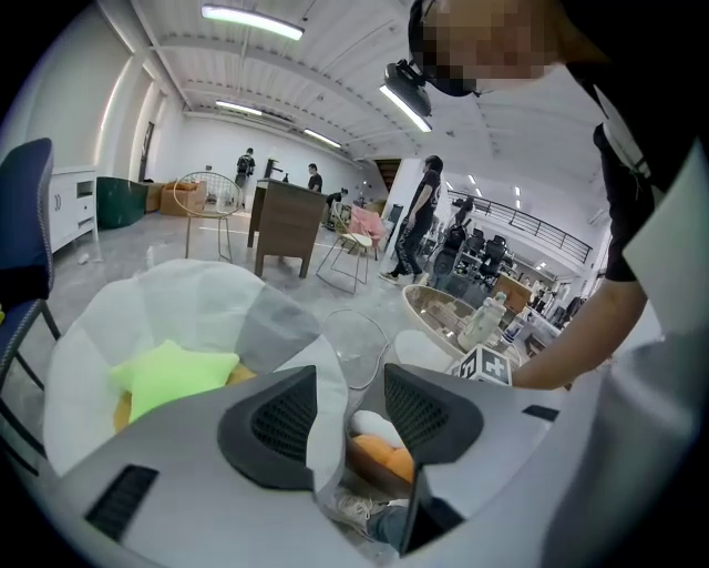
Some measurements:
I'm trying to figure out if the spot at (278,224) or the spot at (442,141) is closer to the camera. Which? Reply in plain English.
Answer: The spot at (278,224) is closest.
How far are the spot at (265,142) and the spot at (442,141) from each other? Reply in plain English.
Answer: Best guess: 4544mm.
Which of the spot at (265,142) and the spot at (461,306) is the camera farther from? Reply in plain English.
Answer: Looks like the spot at (265,142).
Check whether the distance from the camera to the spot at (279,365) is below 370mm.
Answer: no
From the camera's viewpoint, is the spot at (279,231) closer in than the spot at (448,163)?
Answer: yes
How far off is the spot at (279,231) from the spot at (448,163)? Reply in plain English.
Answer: Straight line: 4503mm.
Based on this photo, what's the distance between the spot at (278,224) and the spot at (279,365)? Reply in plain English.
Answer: approx 1007mm
